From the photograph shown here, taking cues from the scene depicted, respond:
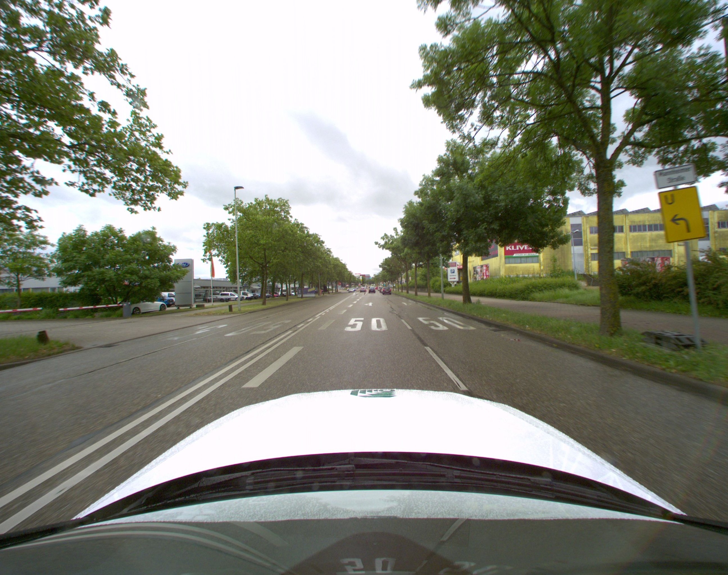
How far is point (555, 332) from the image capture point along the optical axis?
290 inches

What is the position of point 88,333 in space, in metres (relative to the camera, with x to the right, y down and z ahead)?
(-12.35, 2.08, 11.99)

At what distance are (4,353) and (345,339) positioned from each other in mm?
9501

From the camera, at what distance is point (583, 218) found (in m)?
45.6

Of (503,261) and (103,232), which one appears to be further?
(503,261)

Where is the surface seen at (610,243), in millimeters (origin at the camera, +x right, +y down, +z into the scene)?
(5597, -972, 6306)

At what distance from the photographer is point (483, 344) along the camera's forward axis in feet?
22.8

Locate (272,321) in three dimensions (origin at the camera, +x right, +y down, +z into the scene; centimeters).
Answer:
(-477, 176, 1347)

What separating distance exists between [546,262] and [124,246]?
5386 cm

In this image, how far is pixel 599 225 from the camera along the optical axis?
6.45m

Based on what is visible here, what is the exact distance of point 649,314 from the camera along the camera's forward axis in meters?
9.67

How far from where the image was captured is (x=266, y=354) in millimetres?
6276

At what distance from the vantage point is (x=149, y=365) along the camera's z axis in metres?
6.00

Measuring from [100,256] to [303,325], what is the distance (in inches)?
706

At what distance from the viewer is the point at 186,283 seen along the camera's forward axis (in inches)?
1006

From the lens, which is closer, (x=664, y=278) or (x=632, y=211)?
(x=664, y=278)

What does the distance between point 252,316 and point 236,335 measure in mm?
9287

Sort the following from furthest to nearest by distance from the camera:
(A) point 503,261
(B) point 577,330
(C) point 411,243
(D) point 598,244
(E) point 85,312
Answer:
(A) point 503,261 → (E) point 85,312 → (C) point 411,243 → (B) point 577,330 → (D) point 598,244

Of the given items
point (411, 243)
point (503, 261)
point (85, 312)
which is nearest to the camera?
point (411, 243)

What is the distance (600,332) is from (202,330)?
46.3ft

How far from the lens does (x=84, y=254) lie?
63.4ft

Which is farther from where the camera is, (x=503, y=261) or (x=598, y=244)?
(x=503, y=261)

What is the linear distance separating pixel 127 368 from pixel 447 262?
33.1 metres
